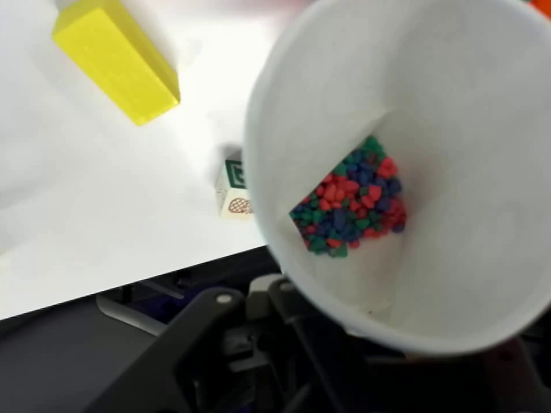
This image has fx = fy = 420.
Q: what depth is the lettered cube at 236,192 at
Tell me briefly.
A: Close to 11.2 inches.
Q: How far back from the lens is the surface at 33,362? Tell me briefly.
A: The camera is 35.6 inches from the surface at 33,362.
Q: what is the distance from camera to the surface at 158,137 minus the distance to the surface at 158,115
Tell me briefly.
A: It's 1.8 inches deeper.
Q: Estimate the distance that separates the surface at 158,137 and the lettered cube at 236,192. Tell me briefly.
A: They're about 2.5 inches apart.
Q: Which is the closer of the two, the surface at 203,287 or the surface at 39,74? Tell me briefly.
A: Going with the surface at 39,74.
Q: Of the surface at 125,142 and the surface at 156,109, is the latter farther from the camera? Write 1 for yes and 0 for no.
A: 0
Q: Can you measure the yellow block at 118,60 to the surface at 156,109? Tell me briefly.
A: approx 1.2 inches
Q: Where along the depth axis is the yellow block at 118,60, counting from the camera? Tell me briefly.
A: Close to 8.1 inches.
